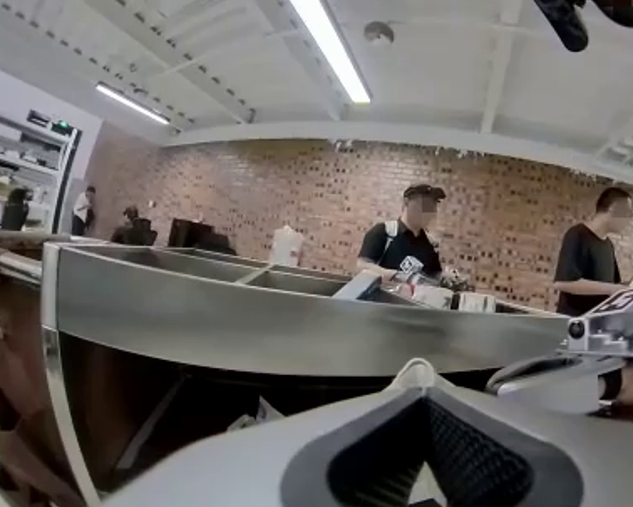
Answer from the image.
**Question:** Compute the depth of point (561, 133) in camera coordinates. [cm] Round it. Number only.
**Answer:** 157

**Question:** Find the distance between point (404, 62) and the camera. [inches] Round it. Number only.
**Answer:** 68

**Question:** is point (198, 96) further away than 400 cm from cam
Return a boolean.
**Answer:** false

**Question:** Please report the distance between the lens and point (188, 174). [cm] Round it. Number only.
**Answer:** 355

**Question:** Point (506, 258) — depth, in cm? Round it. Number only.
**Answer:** 184

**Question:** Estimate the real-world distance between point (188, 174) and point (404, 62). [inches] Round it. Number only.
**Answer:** 121

